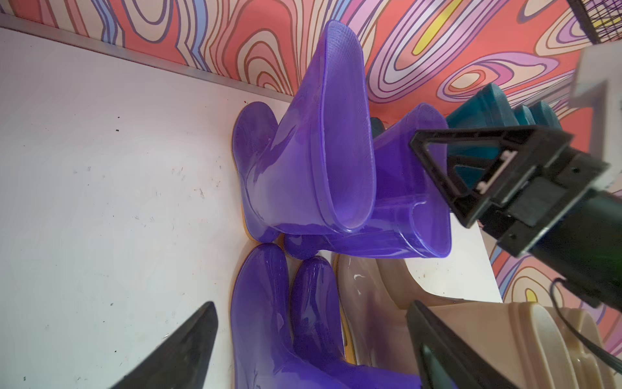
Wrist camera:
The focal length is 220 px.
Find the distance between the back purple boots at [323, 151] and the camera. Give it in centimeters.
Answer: 14.3 centimeters
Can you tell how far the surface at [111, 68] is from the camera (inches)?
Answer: 13.5 inches
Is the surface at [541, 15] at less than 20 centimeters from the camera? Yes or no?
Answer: No
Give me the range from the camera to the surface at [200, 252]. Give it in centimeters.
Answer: 32.2 centimeters
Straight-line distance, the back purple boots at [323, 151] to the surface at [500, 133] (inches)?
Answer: 4.9 inches
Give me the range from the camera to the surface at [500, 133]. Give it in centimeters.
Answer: 15.0 centimeters
